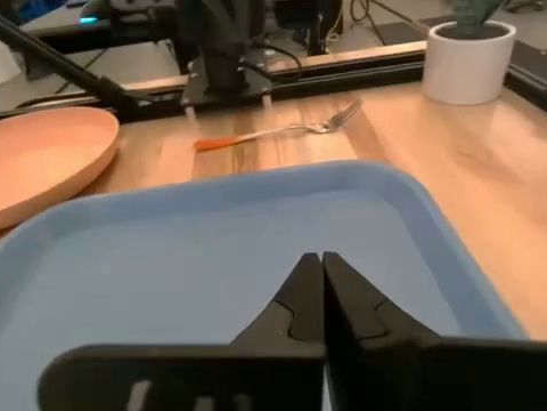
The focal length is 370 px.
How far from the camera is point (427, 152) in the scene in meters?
0.377

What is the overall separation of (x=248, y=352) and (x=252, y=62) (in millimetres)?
561

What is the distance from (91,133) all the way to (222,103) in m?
0.173

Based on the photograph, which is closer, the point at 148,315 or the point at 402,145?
the point at 148,315

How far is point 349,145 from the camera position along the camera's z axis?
406mm

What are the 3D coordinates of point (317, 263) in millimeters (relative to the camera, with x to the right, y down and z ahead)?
(12, 15, 97)

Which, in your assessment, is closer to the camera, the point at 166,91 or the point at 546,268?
the point at 546,268

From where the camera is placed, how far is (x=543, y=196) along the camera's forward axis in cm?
30.2

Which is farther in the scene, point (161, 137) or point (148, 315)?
point (161, 137)

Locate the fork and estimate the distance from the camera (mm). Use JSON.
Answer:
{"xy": [275, 130], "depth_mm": 450}

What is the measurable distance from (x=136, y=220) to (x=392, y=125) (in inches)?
11.77

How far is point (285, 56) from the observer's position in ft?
2.029

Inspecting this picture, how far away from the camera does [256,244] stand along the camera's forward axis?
0.302m

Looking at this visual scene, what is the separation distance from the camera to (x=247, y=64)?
508 mm

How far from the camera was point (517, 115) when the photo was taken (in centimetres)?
41.0

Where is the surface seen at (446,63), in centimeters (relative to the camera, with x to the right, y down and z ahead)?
(20.3, -16.6, 43.1)

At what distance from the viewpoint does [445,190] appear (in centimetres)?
32.6

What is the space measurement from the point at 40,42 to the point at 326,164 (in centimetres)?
40.9
